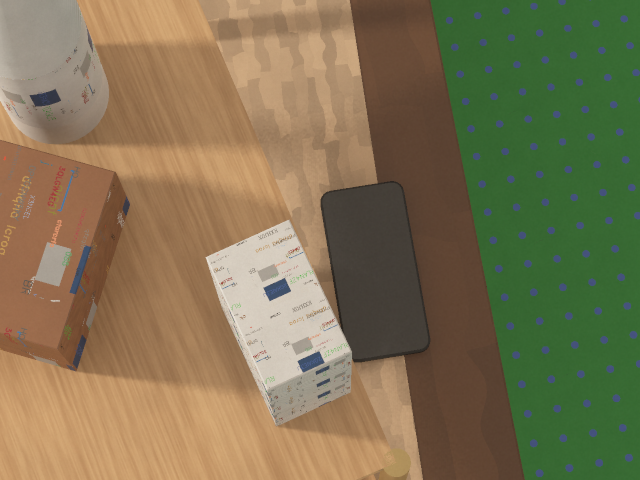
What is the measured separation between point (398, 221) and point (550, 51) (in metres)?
0.838

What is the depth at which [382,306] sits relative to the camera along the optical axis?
1648 millimetres

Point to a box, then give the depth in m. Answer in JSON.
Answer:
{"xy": [282, 322], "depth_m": 1.154}

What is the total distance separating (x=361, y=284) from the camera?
1.653 m

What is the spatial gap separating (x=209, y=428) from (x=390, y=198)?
16.70 inches

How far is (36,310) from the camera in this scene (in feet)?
4.057

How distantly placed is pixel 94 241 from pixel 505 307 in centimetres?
117.6

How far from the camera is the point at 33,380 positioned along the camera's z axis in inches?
51.84

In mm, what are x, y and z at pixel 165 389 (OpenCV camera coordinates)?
(-109, 105, 1314)

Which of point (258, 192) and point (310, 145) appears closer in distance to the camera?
point (258, 192)

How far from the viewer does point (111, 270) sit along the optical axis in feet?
4.378

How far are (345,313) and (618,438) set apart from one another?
2.558 ft

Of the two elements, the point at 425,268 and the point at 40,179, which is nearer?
the point at 40,179

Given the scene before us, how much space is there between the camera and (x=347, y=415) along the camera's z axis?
1.309m

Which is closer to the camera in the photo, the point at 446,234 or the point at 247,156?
the point at 247,156

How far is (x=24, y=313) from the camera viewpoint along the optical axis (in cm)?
123.6

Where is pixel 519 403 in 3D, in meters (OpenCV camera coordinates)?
(0.249, 0.204, 2.332)

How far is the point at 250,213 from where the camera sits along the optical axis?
1.343m
